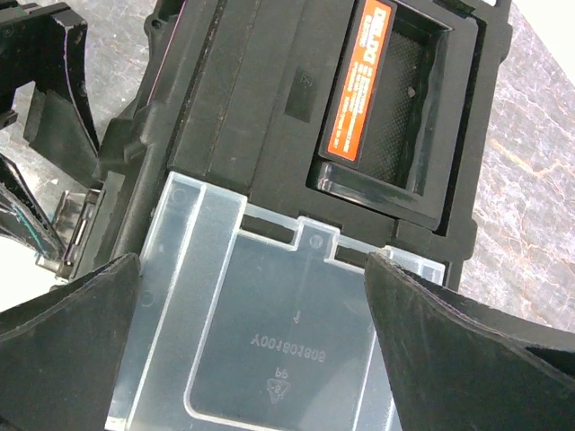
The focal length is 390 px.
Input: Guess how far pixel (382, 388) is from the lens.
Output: Depth: 176 mm.
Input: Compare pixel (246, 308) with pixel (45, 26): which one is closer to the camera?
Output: The nearer one is pixel (246, 308).
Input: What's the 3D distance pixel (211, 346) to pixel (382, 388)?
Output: Approximately 79 mm.
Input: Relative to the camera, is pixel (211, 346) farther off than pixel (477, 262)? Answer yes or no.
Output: no
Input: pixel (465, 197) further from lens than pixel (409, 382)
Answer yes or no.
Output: yes
